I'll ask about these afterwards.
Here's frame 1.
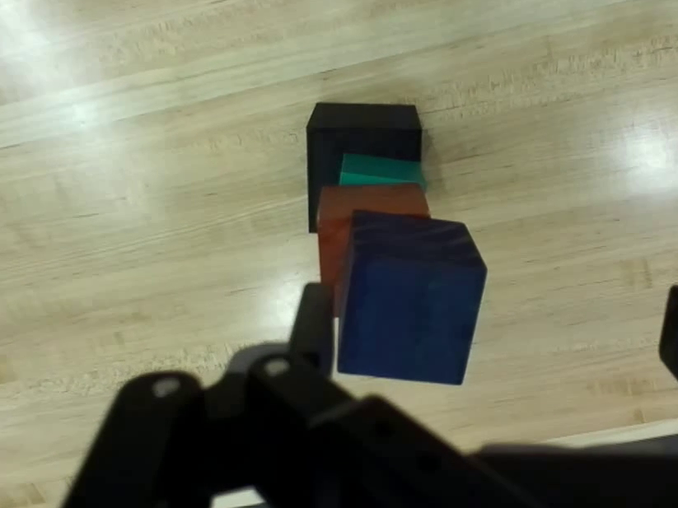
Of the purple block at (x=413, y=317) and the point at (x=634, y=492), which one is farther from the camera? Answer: The purple block at (x=413, y=317).
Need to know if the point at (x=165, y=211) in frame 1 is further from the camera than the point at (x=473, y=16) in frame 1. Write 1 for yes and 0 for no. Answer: 1
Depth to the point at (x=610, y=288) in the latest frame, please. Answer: Roughly 0.443 m.
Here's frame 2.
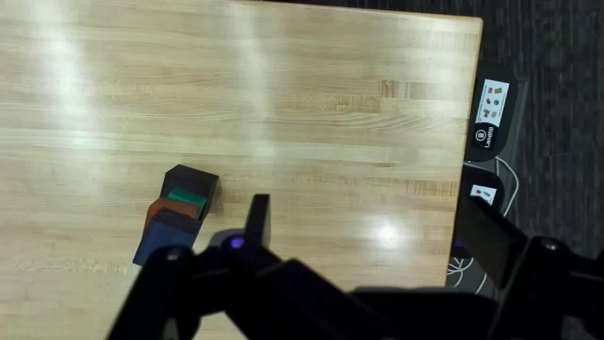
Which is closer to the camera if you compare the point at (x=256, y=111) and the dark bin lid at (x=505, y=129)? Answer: The point at (x=256, y=111).
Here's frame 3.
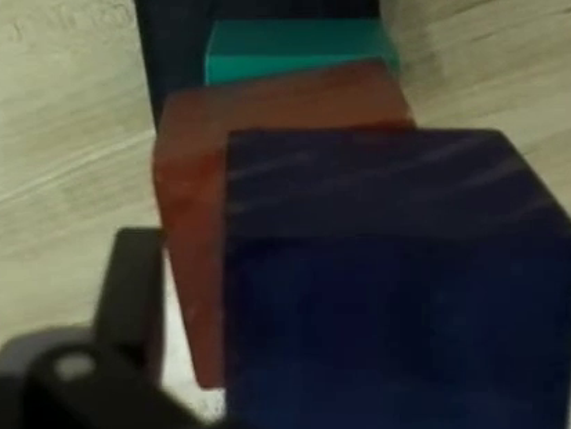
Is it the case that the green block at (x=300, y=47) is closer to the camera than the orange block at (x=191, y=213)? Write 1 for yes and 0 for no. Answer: 0
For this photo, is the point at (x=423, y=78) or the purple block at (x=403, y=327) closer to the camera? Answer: The purple block at (x=403, y=327).
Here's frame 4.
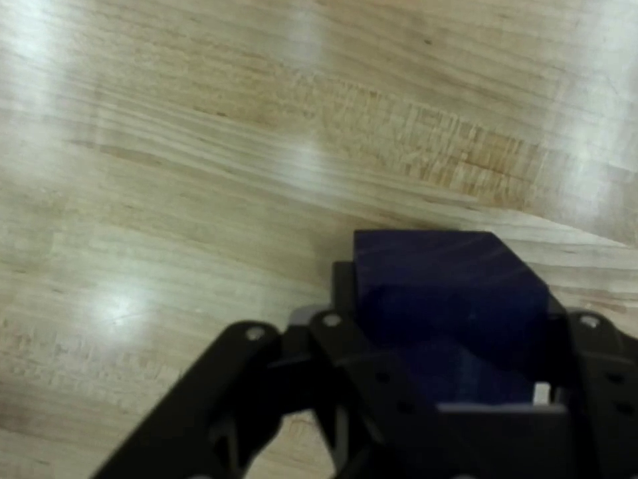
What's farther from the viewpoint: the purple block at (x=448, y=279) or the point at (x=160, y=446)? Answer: The purple block at (x=448, y=279).
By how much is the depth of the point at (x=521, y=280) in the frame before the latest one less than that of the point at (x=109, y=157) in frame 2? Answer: 0.409 m.
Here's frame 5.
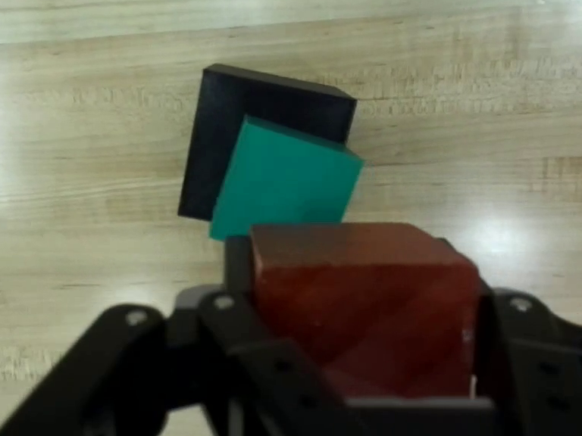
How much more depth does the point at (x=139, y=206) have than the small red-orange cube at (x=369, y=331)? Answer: Roughly 0.177 m.
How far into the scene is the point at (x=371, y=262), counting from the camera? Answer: Roughly 0.136 m.
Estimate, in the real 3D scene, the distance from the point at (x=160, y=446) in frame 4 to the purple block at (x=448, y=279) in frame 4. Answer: Roughly 0.082 m.
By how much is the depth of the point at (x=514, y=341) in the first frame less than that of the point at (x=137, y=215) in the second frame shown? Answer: 0.094 m.
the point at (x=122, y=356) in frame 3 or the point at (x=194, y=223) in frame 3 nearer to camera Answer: The point at (x=122, y=356) in frame 3.
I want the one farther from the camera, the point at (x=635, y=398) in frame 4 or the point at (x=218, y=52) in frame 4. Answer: The point at (x=218, y=52) in frame 4.
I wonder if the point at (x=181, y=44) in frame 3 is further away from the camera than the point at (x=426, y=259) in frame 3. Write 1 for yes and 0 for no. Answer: 1
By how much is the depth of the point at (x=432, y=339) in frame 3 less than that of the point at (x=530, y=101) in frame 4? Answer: 0.030 m.
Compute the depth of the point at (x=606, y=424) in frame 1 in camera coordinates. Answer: Roughly 0.499 m.
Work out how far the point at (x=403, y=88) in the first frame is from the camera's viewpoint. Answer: Roughly 0.393 m.
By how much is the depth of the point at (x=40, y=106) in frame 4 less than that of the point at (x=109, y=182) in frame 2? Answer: 0.368 m.
